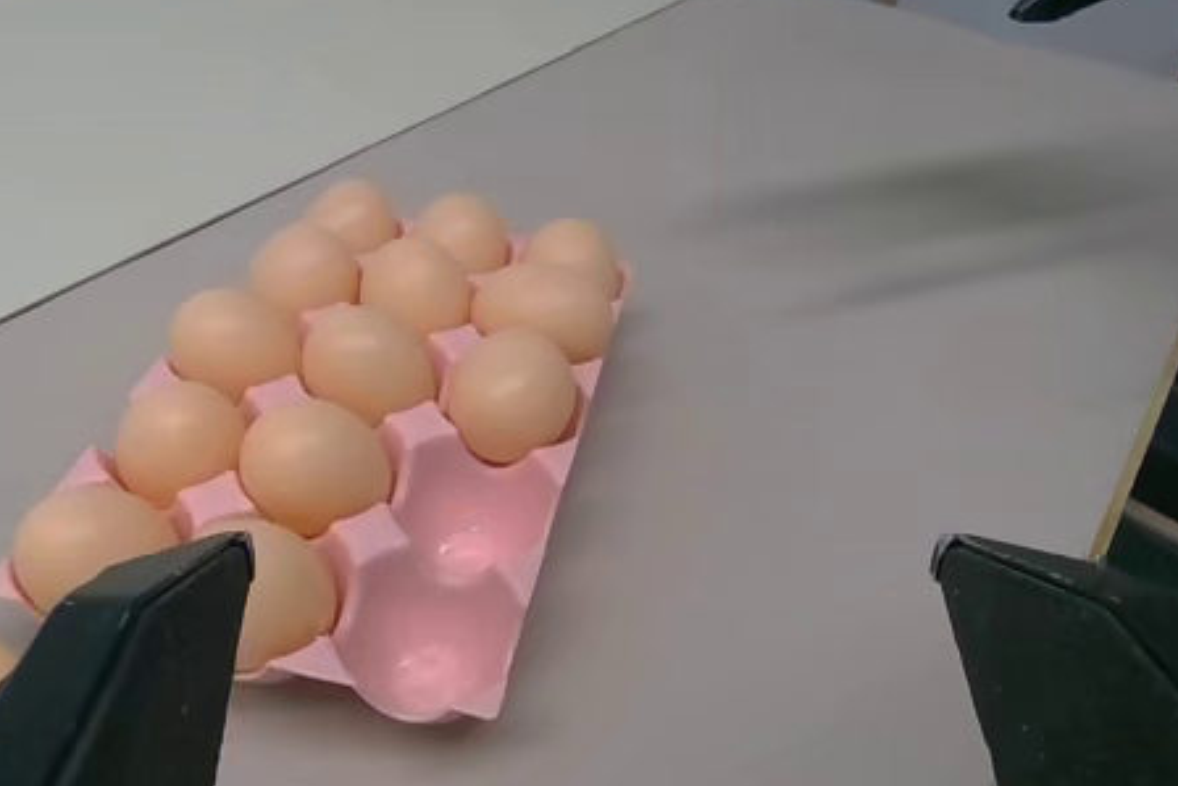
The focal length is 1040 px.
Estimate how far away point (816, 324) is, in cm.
41.4
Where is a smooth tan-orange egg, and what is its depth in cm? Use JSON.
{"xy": [80, 532], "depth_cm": 24.9}
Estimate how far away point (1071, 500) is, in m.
0.341
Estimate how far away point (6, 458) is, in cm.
33.1
